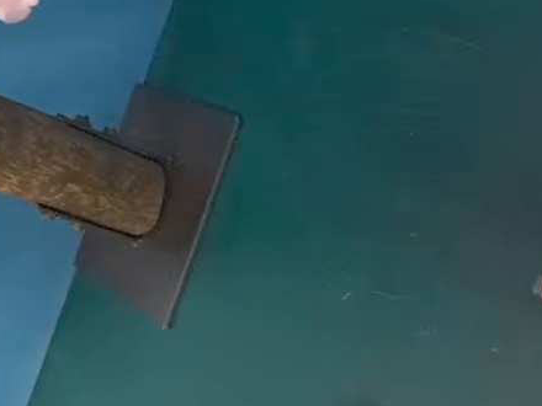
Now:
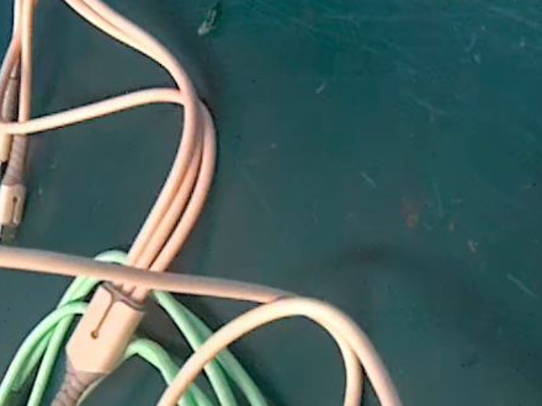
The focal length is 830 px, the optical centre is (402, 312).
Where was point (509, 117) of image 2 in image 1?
out of view
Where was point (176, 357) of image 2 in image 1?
out of view
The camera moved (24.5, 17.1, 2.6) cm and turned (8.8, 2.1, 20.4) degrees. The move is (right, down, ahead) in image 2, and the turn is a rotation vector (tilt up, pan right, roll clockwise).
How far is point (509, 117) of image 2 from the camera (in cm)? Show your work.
Match in image 1: out of view, so can't triangulate
Depth: about 17.8 cm
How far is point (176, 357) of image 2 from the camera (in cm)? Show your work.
Match in image 1: out of view, so can't triangulate
Depth: about 24.7 cm
